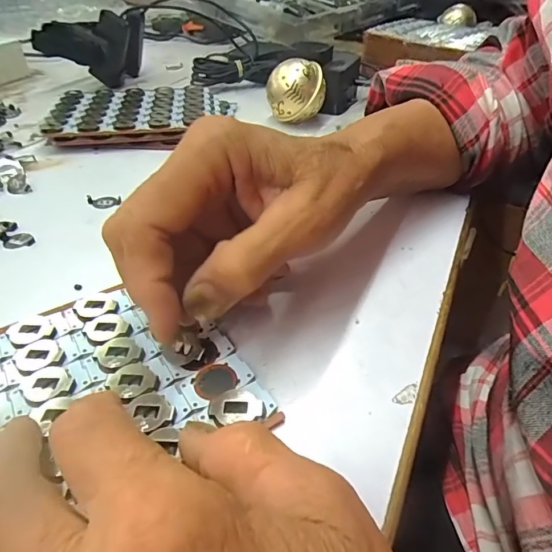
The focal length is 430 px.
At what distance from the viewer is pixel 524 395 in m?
0.200

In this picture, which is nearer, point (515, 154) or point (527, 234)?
point (527, 234)

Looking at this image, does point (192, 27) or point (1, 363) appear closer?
point (1, 363)

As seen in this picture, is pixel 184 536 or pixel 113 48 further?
pixel 113 48

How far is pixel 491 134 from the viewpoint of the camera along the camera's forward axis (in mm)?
270

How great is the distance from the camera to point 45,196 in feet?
1.025

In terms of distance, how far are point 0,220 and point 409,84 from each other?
287 millimetres

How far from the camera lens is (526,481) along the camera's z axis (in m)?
0.199

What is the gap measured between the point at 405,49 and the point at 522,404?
43.5 cm

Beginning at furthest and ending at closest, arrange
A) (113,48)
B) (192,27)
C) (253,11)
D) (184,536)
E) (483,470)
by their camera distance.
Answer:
(192,27), (253,11), (113,48), (483,470), (184,536)

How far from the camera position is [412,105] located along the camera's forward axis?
0.263 meters

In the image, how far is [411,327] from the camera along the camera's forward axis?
0.213 meters

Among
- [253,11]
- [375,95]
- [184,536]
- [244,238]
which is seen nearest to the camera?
[184,536]

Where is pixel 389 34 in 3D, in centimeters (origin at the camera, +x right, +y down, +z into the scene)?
(13.5, -28.7, 50.1)

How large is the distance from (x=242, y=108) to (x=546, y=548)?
1.393ft

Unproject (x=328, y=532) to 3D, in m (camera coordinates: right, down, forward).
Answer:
(0.013, 0.062, 0.103)

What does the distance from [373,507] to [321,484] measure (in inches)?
1.76

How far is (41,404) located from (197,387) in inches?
2.44

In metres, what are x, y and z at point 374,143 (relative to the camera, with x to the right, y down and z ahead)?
(0.051, -0.068, 0.218)

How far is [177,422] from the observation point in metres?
0.173

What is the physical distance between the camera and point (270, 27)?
1.898 ft

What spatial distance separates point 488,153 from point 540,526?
0.690 feet

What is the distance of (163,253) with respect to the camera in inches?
6.59
